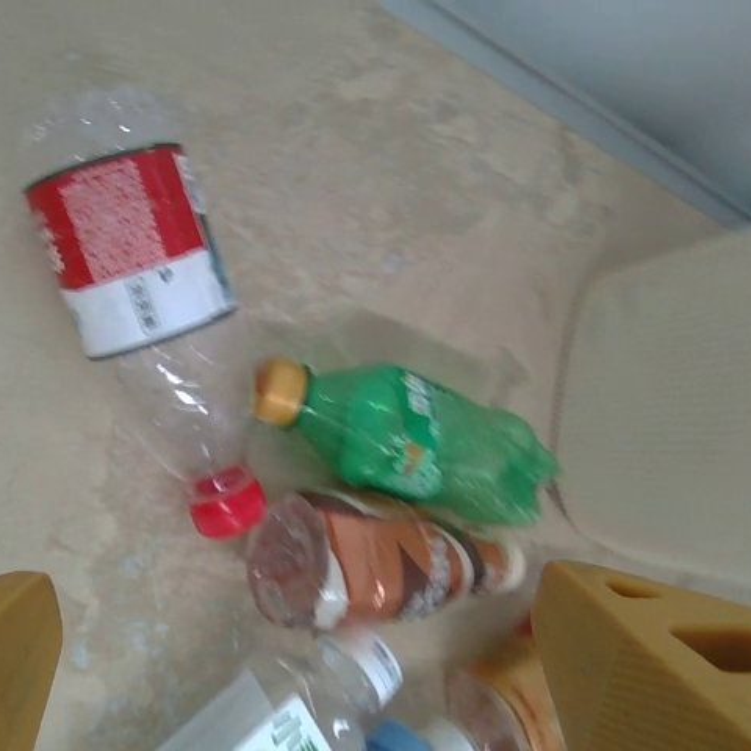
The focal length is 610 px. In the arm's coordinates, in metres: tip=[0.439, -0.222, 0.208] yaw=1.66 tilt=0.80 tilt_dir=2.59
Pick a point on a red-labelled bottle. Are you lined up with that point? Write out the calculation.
Red-labelled bottle: pixel (140, 258)
Spot straight below the gripper: (51, 513)
Error right in the image ≈ 0.010 m
Error up in the image ≈ 0.090 m
Image right, in the arm's axes = (cos(yaw), sin(yaw)) = (cos(1.66), sin(1.66)) = (-0.089, 0.996)
Image up, in the arm's axes = (-sin(yaw), cos(yaw)) = (-0.996, -0.089)
Move = error right × image right + error up × image up = 0.010 × (-0.089, 0.996) + 0.090 × (-0.996, -0.089) = (-0.091, 0.002) m
Target = tip + move = (0.439, -0.222) + (-0.091, 0.002) = (0.348, -0.220) m
Length of the move = √((-0.091)² + 0.002²) = 0.091 m
Lined up (within 0.02 m)? 0.091 ≥ 0.02, so no
